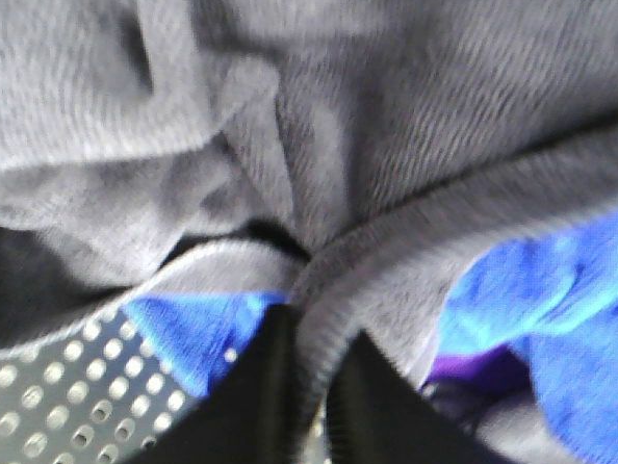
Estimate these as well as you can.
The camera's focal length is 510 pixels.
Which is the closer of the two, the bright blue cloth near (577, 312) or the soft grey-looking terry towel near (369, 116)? soft grey-looking terry towel
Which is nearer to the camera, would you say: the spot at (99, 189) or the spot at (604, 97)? spot at (604, 97)
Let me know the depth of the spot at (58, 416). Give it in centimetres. 17
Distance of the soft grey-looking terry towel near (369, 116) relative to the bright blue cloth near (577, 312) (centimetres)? 8
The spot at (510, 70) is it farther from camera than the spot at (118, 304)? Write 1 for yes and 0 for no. 0
